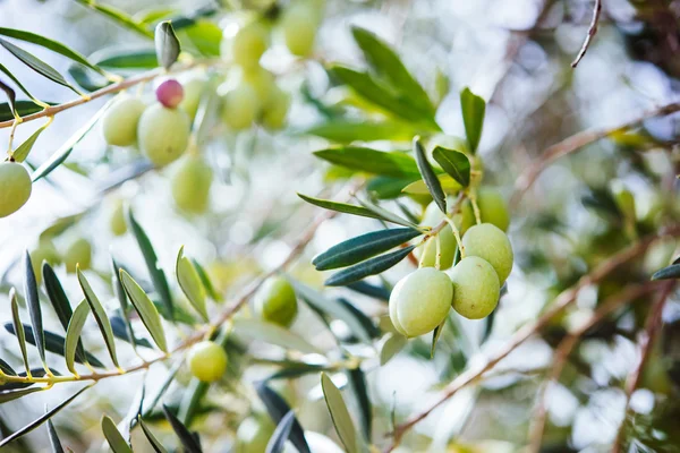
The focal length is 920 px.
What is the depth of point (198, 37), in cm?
45.7
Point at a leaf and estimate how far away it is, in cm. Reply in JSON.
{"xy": [34, 307], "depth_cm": 32.3}
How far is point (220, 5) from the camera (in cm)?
45.4
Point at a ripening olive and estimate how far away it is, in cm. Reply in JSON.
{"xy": [421, 301], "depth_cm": 28.8}
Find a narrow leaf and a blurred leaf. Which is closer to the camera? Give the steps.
Narrow leaf: pixel (368, 267), depth ≈ 32.3 cm
Blurred leaf: pixel (152, 264), depth ≈ 36.9 cm
Compare the depths: 32.3 < 36.9
Closer: narrow leaf
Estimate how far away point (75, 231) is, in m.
0.44
